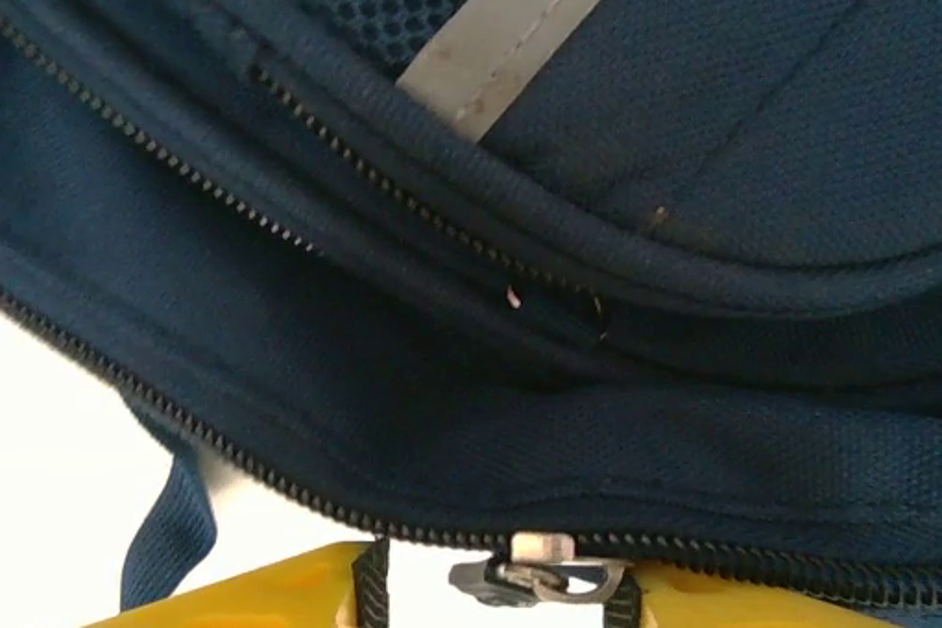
**Does going left move the gripper toward the strap @ (178, 534)? Answer yes or no.**
Yes.

**Would the fingertips overshoot the level of the strap @ (178, 534) were the gripper moved 8 centimeters forward along its axis? Answer yes or no.**
Yes.

